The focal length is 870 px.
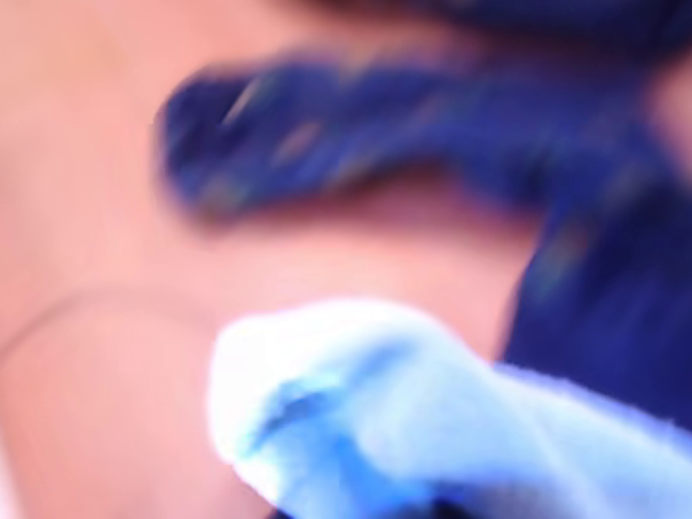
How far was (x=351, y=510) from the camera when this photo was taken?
0.423 feet

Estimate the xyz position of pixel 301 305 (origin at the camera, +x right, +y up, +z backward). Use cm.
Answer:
(-1.5, -1.5, -28.6)

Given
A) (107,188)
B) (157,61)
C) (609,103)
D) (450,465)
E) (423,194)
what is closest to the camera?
(450,465)

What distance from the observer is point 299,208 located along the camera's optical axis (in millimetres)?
308

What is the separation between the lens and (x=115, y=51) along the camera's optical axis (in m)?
0.406

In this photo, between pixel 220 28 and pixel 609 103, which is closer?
pixel 609 103

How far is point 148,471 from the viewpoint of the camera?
0.279 metres

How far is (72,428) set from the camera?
0.995 feet

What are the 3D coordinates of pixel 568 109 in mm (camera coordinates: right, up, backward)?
(59, 39, -236)

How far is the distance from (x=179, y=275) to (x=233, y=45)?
0.109 meters

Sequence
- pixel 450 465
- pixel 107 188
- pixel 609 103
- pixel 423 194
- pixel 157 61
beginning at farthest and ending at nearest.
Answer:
pixel 157 61, pixel 107 188, pixel 423 194, pixel 609 103, pixel 450 465

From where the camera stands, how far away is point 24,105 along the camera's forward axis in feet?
1.369

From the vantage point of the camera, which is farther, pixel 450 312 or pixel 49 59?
pixel 49 59

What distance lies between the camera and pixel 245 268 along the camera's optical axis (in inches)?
11.99

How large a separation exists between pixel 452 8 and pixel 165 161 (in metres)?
0.120

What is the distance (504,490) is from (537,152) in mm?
130

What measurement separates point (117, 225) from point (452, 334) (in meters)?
0.155

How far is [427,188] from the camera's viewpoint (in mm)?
287

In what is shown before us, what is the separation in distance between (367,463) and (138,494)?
0.555 feet

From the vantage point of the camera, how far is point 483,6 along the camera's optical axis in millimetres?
295

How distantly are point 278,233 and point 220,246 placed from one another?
2.4 cm

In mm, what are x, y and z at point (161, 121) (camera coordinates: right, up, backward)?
(-75, 56, -366)

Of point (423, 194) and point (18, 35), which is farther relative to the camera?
point (18, 35)
